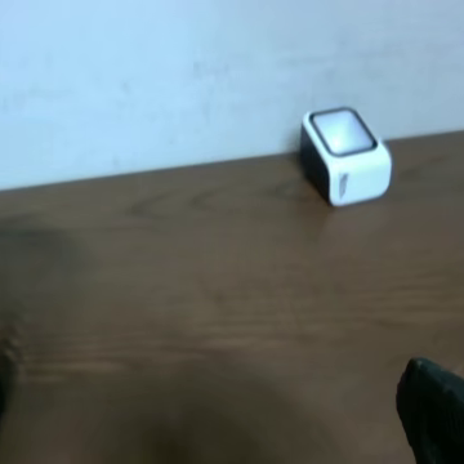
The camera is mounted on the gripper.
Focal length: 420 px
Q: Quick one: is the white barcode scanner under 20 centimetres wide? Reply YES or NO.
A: YES
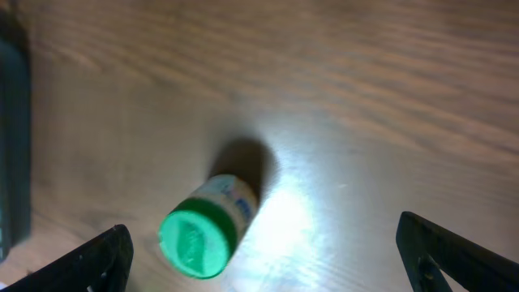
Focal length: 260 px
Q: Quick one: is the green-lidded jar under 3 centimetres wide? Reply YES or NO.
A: NO
